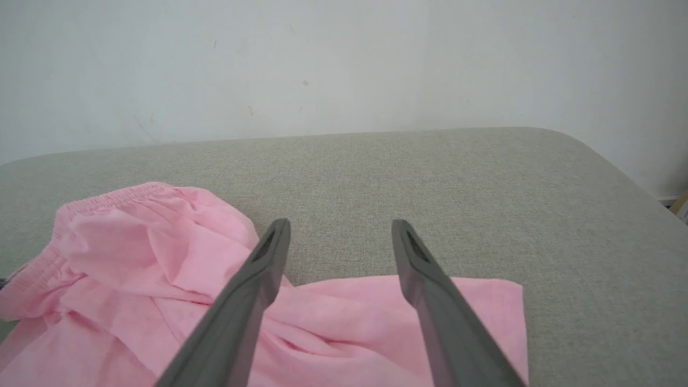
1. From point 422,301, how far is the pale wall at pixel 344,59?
About 488 mm.
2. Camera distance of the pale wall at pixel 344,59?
481 mm.
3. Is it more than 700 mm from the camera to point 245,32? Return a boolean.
false
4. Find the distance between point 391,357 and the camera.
Somewhere near 156 mm.
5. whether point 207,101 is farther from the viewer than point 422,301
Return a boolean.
true
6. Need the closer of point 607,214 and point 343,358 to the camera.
Looks like point 343,358.
